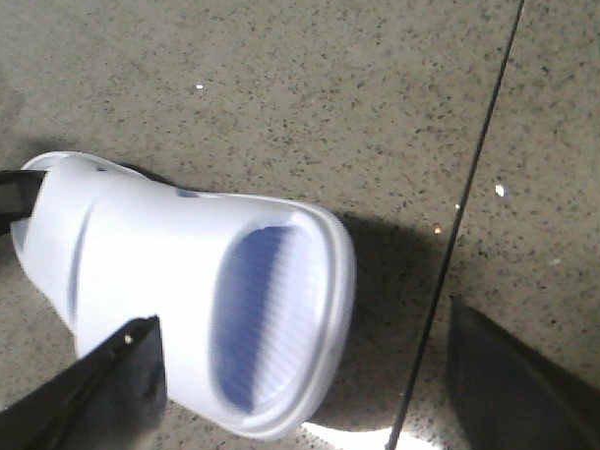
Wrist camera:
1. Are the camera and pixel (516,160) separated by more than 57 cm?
No
